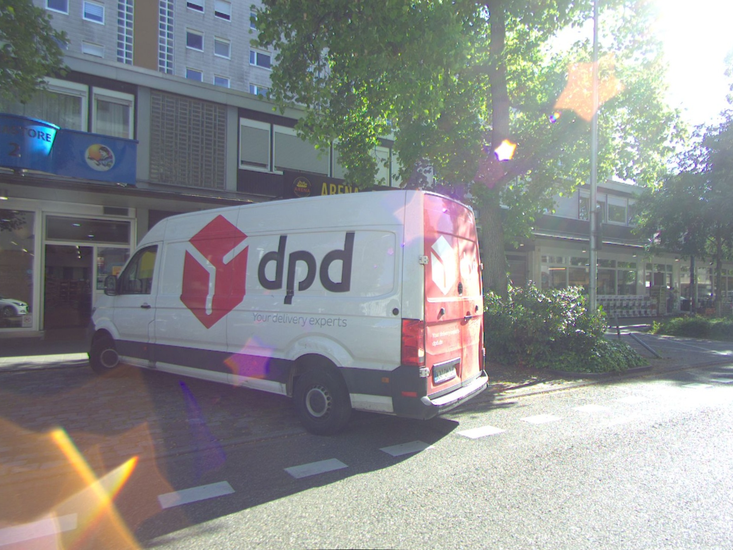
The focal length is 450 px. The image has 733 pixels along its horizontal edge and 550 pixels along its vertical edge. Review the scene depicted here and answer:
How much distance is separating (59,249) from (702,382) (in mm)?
32061

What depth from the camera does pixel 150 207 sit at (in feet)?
43.3

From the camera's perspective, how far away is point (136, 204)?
1254cm

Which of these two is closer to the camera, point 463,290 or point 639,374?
point 463,290

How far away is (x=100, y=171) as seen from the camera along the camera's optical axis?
1020 cm

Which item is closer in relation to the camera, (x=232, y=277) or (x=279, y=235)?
(x=279, y=235)

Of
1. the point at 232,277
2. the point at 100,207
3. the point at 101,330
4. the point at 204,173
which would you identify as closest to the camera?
the point at 232,277

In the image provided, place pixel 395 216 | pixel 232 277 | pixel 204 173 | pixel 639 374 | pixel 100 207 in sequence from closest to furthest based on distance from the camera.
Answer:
pixel 395 216 < pixel 232 277 < pixel 639 374 < pixel 100 207 < pixel 204 173

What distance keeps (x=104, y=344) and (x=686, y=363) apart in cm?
1119

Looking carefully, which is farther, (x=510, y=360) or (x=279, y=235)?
(x=510, y=360)

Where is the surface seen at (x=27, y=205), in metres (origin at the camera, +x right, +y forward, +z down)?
(-8.57, 11.23, -1.68)

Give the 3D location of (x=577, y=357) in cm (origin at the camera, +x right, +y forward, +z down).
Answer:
(393, 851, 149)

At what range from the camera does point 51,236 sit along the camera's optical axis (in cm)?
1177

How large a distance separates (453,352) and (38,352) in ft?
26.9

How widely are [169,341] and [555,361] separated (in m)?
6.65

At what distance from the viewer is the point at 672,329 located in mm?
16443

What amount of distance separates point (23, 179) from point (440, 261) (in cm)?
963

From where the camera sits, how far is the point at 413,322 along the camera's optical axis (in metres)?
4.29

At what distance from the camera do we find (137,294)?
662cm

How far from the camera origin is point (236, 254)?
561 centimetres

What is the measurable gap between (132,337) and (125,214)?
731 cm

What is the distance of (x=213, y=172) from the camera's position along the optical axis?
45.0 ft

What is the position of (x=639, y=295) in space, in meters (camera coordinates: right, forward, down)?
(15.69, 26.30, 1.16)
